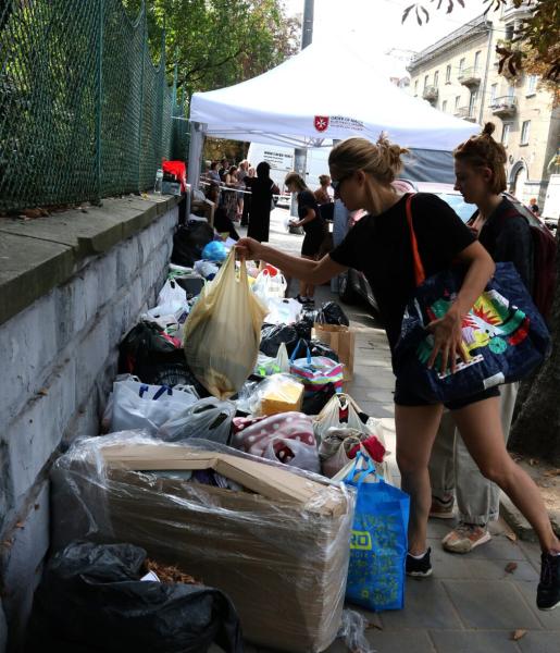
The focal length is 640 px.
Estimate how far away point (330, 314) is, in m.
6.227
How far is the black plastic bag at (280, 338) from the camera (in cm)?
530.5
